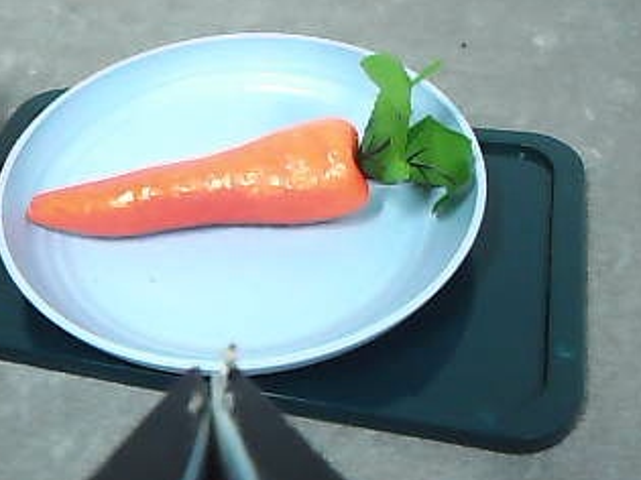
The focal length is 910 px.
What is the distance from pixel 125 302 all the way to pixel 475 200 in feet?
0.46

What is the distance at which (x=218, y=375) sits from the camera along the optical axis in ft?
0.41

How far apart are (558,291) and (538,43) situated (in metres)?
0.18

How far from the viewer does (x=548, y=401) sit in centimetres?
32.1

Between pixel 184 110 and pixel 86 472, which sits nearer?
pixel 86 472

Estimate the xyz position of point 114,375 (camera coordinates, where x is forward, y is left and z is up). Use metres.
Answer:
(0.334, 0.076, -0.050)

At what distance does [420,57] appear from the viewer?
477 millimetres

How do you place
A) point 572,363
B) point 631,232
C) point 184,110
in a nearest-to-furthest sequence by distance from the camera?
point 572,363 → point 631,232 → point 184,110

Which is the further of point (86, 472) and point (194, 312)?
point (194, 312)

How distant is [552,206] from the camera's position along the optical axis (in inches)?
15.30

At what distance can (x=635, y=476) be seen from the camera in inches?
12.25

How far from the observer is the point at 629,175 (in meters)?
0.41

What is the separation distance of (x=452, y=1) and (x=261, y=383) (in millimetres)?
278

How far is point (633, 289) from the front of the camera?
36.6 cm

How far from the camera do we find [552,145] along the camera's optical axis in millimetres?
413

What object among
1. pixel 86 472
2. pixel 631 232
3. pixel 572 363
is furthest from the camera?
pixel 631 232

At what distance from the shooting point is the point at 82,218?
362mm

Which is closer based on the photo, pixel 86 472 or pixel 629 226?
pixel 86 472

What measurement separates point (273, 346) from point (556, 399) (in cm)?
9.7

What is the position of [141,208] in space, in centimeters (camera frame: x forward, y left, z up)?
(36.0, 7.1, 1.3)

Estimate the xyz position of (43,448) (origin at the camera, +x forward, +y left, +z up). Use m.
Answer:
(0.317, 0.097, -0.074)

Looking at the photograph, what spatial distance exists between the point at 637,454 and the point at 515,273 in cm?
8.0

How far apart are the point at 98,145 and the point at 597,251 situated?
8.46 inches
